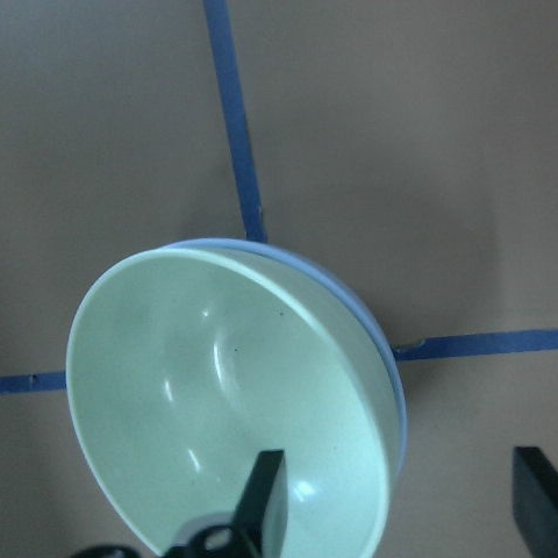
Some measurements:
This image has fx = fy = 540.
Need the left-right offset of the bowl at [217, 351] wrt the fingertips. [metres] Round it.
left 0.08 meters
I'd like the distance from the camera to the bowl at [217, 351]. [metres] Round it.
approx. 0.25 meters
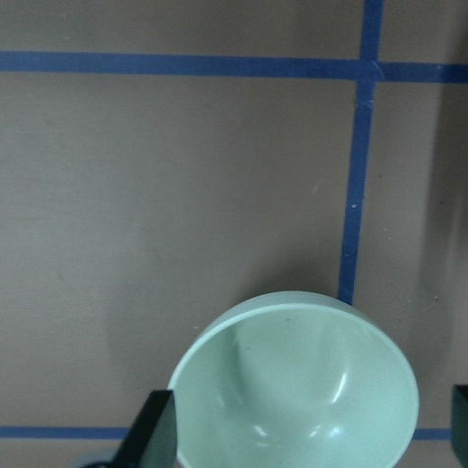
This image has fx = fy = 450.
I'd like the distance from the camera to the bowl at [292, 382]. [metres] Round it.
approx. 0.29 meters
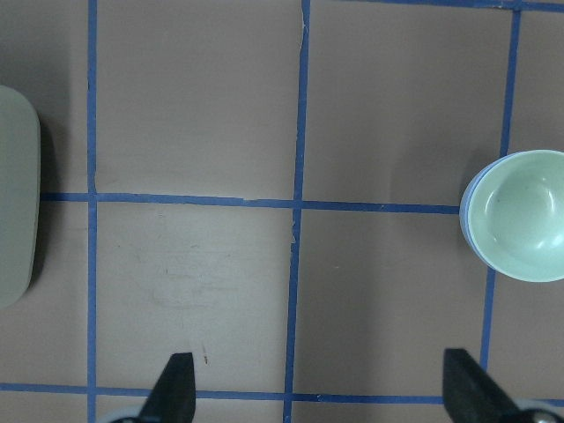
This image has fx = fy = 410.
I'd like the distance from the camera to the bowl at [512, 206]. [metres] Round it.
approx. 0.48 meters
